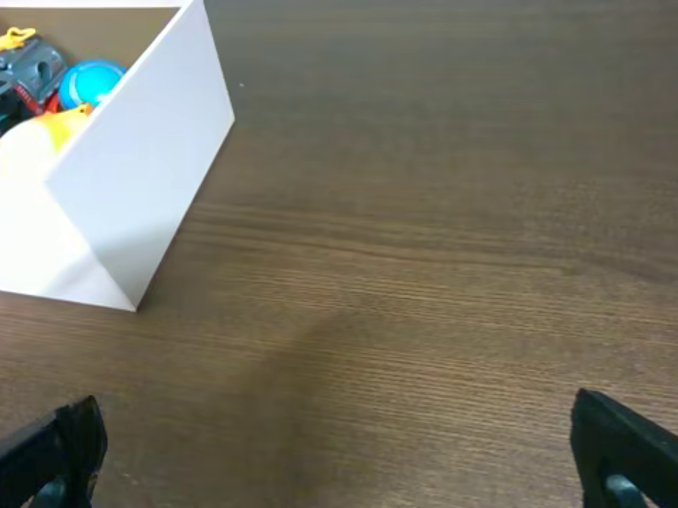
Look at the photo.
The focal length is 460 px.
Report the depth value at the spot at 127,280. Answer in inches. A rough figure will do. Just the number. 10
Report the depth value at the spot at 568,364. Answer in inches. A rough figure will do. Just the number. 9
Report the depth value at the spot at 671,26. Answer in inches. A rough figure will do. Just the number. 17
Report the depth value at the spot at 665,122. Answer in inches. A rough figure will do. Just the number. 14
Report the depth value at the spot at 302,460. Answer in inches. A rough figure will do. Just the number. 8
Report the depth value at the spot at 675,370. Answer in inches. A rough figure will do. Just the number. 9
